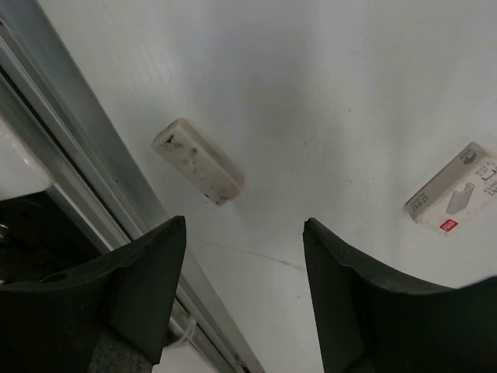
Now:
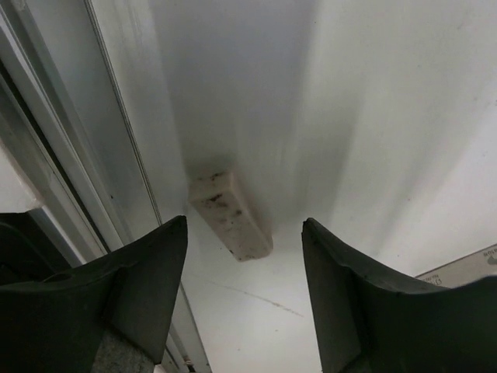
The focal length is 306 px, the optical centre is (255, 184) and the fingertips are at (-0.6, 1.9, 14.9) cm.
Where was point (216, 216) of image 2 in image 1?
[178, 158]
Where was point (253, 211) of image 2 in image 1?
[208, 147]
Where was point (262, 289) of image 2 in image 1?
[259, 242]
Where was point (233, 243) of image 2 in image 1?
[204, 185]
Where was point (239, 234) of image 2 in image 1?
[204, 174]
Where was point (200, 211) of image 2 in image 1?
[164, 155]
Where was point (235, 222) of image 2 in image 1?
[196, 161]
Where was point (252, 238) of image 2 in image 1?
[218, 177]
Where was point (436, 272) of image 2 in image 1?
[423, 190]
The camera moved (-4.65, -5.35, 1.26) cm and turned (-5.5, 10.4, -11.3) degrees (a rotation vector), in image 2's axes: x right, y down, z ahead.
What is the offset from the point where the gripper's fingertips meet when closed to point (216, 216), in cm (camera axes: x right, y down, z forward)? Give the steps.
Match in image 1: (178, 158)
Lens distortion: small
Without the rotation = (178, 158) rotated by (5.5, -10.4, 11.3) degrees = (124, 104)
Shift in y = 104 - 216 = -112 px
Pixels from centre = 104 - 184 = -80 px
Depth = (focal length * move down - pixels from centre * move ahead) / shift = (306 * (-5.35) - (-80) * 1.26) / (-112) = (-1637.1 - (-100.8)) / (-112) = -1536.3 / (-112) = 13.7 cm
Right of the camera = (x - centre x) * depth / focal length = (216 - 255) * 13.7 / 306 = -1.7 cm
Down from the camera = (y - centre y) * depth / focal length = (216 - 184) * 13.7 / 306 = 1.4 cm
Offset = (right, down, depth) - fingertips = (-1.7, 1.4, 13.7) - (-0.6, 1.9, 14.9) = (-1.1, -0.5, -1.2) cm
Would closing now pinch that exact spot? maybe
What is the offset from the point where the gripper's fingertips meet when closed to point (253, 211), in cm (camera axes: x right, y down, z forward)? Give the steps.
Match in image 1: (208, 147)
Lens distortion: small
Without the rotation = (208, 147) rotated by (5.5, -10.4, 11.3) degrees = (160, 100)
Shift in y = 100 - 211 = -111 px
Pixels from centre = 100 - 184 = -84 px
Depth = (focal length * move down - pixels from centre * move ahead) / shift = (306 * (-5.35) - (-84) * 1.26) / (-111) = (-1637.1 - (-105.84)) / (-111) = -1531.26 / (-111) = 13.8 cm
Right of the camera = (x - centre x) * depth / focal length = (253 - 255) * 13.8 / 306 = -0.1 cm
Down from the camera = (y - centre y) * depth / focal length = (211 - 184) * 13.8 / 306 = 1.2 cm
Offset = (right, down, depth) - fingertips = (-0.1, 1.2, 13.8) - (-0.6, 1.9, 14.9) = (0.5, -0.7, -1.1) cm
Would closing now pinch that exact spot? maybe
